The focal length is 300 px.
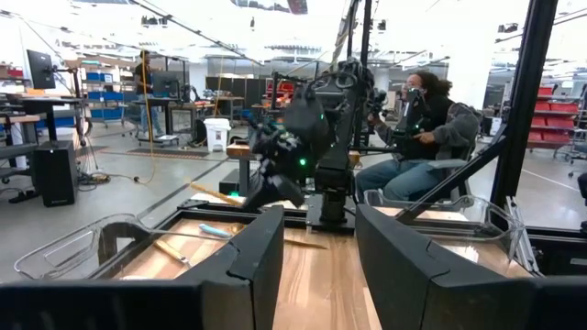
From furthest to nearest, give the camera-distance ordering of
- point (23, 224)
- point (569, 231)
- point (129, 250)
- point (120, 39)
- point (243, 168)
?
point (120, 39) → point (23, 224) → point (243, 168) → point (569, 231) → point (129, 250)

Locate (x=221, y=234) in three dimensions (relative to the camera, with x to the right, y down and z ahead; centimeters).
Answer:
(-15.8, 14.3, 63.4)

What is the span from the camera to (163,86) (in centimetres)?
517.1

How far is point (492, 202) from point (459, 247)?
0.440 feet

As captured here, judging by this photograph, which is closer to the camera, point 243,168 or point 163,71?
point 243,168

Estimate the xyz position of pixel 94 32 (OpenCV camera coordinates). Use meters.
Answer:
(-3.335, -2.244, 4.884)

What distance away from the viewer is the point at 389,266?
0.253 feet

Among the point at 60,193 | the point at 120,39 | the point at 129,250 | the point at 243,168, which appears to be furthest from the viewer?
the point at 120,39

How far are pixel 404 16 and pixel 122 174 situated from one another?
4839mm

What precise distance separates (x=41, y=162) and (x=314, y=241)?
328.1cm

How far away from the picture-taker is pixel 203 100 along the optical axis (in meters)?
5.346

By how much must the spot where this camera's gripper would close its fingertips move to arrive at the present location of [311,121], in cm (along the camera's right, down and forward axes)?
(1.4, -8.9, 34.2)

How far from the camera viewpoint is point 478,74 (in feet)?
15.035

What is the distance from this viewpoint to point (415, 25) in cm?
474.3

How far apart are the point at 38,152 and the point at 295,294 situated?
3372 mm

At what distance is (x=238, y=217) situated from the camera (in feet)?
2.328

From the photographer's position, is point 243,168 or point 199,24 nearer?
point 243,168

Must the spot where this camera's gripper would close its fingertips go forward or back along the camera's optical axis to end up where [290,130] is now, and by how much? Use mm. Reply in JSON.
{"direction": "forward", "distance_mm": 342}

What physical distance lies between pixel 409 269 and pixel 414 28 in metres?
5.559

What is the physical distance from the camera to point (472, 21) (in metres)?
4.476

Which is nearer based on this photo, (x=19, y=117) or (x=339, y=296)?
(x=339, y=296)

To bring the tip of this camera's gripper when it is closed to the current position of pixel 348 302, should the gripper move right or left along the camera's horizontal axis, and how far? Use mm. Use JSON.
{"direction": "right", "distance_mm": 70}

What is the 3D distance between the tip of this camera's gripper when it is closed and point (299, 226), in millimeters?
598

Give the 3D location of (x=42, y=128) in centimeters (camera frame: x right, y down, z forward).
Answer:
(-306.3, -46.7, 355.7)

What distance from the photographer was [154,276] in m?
0.487

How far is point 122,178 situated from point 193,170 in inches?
34.75

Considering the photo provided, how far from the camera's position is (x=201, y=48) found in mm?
5184
